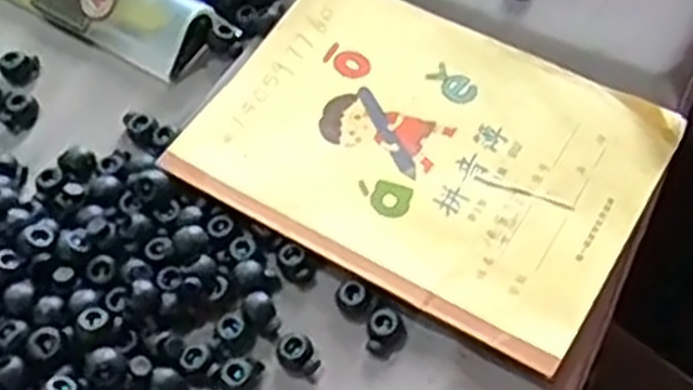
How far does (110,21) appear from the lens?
51.2 cm

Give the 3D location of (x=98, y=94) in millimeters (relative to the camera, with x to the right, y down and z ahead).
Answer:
(-129, -53, 498)

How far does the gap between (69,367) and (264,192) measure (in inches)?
4.40

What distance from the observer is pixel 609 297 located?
40.2cm

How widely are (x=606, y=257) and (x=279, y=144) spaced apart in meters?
0.16

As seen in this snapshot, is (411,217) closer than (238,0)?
Yes

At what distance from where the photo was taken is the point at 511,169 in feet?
1.41

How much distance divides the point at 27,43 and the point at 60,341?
0.640 ft

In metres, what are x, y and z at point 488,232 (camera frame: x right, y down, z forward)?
(0.065, 0.017, 0.415)

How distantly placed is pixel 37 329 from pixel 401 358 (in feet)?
0.50

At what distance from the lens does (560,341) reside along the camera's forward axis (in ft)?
1.26

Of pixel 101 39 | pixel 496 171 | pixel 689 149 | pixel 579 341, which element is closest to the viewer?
pixel 579 341

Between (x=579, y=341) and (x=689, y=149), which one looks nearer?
(x=579, y=341)

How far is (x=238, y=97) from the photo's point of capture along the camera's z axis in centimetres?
46.6

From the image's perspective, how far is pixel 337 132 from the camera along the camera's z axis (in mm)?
452

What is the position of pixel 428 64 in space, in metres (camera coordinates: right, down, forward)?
(0.042, -0.067, 0.466)

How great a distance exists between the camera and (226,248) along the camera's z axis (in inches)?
16.92

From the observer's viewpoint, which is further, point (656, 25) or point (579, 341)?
point (656, 25)

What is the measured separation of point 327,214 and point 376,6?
12.6 cm

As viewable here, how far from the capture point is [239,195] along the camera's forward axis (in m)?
0.43

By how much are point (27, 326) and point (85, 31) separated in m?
0.18

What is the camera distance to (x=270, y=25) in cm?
49.8

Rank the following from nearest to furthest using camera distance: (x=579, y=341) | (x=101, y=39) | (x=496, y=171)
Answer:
(x=579, y=341)
(x=496, y=171)
(x=101, y=39)
